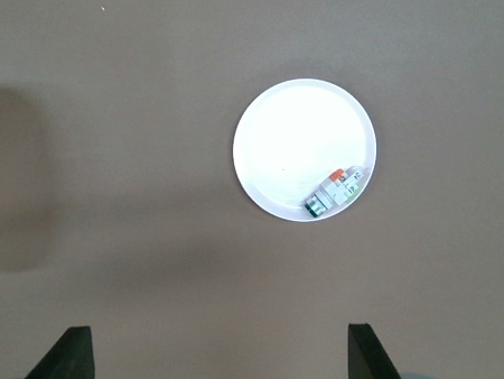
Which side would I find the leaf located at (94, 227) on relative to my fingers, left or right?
Not in view
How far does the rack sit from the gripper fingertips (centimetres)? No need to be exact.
No rack in this image
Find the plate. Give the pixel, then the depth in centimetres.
(291, 136), 57 cm
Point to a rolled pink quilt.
Not in this picture
